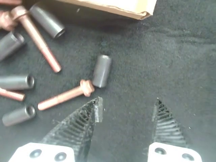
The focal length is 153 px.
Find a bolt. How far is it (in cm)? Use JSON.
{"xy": [64, 96], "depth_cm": 18.5}
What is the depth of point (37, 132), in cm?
21.1
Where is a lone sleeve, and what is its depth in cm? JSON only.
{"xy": [101, 71], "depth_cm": 17.6}
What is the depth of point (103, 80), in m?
0.179
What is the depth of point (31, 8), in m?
0.149
